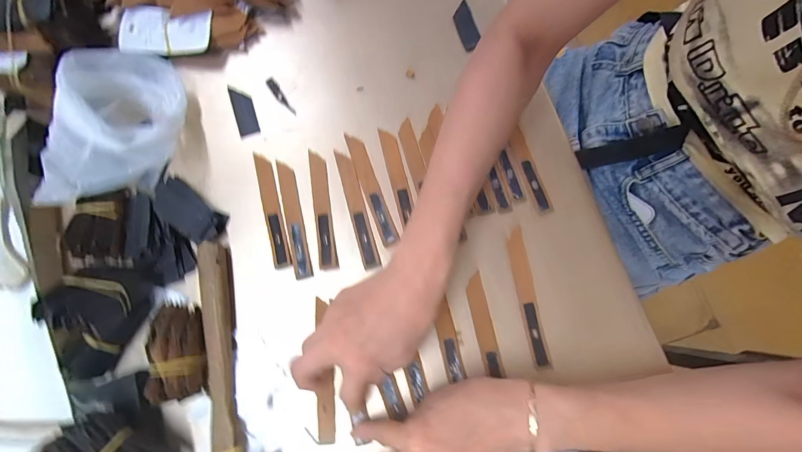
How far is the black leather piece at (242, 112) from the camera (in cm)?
40.7
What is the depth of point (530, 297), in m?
0.334
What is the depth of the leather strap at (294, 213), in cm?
36.7
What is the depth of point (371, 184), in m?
0.365
